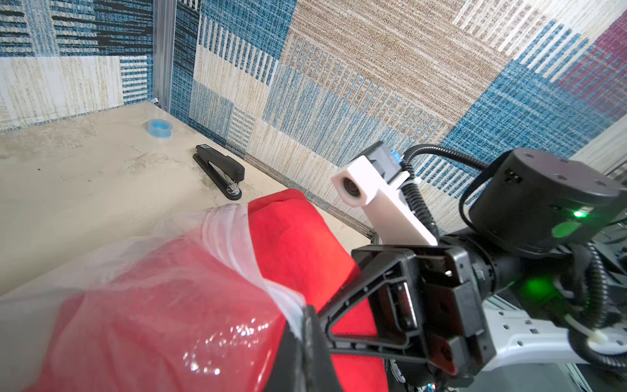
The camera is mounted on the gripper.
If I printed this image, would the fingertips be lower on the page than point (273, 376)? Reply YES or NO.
NO.
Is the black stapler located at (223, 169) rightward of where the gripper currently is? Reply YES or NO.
NO
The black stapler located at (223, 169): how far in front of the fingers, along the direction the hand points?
About 38 cm, forward only.
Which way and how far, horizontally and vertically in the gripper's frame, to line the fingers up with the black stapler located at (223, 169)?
Shift 17 cm left and 9 cm down.
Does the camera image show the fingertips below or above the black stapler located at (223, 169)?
The fingertips appear below the black stapler located at (223, 169) in the camera image.
